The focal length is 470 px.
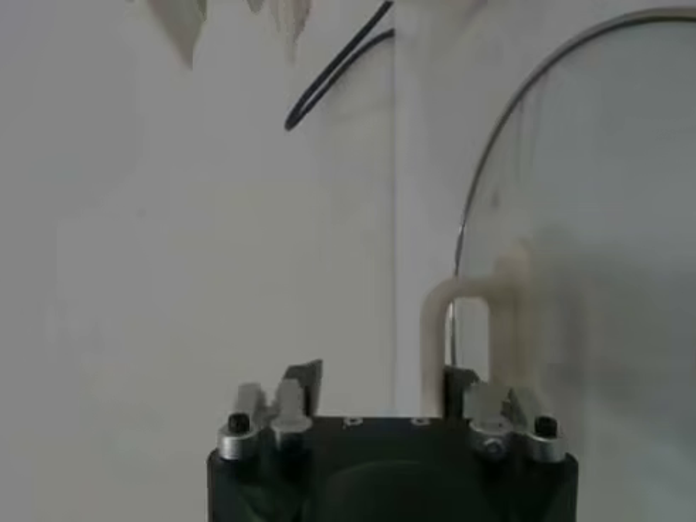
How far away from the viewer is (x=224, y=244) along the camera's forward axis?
0.530m

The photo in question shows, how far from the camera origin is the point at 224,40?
51.9 cm

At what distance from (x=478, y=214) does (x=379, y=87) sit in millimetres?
298

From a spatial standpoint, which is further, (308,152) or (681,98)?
(308,152)

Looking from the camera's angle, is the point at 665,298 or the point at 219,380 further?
the point at 219,380

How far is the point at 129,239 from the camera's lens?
1.680ft

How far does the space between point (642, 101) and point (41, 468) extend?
0.626 m

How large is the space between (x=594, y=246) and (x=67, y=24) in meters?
0.554

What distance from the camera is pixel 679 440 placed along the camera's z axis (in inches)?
6.52

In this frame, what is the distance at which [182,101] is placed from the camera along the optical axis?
0.515m

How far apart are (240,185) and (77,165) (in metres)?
0.172

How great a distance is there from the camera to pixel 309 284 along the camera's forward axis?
54.9 centimetres

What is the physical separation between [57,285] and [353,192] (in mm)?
341

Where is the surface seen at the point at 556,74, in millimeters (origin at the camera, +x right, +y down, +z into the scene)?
(100, -90, 222)

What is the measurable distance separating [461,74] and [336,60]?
8.07 inches

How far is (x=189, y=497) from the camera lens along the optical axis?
53.4cm

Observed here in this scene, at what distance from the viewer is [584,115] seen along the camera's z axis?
20.3 centimetres

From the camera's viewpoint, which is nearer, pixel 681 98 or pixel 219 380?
pixel 681 98

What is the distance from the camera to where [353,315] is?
0.560 metres

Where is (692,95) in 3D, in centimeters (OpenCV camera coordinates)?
(11.3, -5.4, 15.0)

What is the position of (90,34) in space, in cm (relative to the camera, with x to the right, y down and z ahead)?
(-27.5, -24.0, 49.6)
